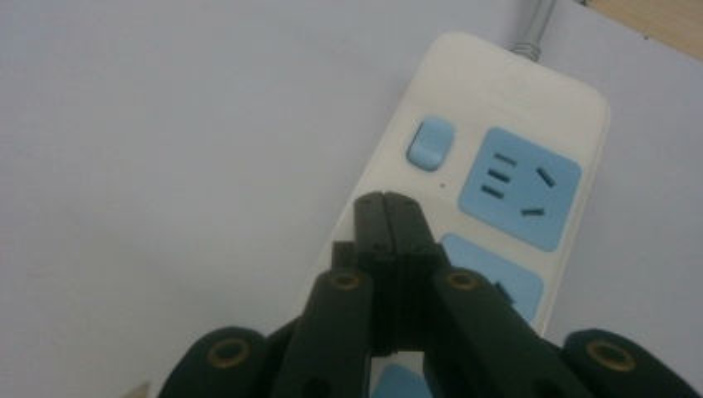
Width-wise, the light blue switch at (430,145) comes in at 0.011m.
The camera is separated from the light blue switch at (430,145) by 0.124m.
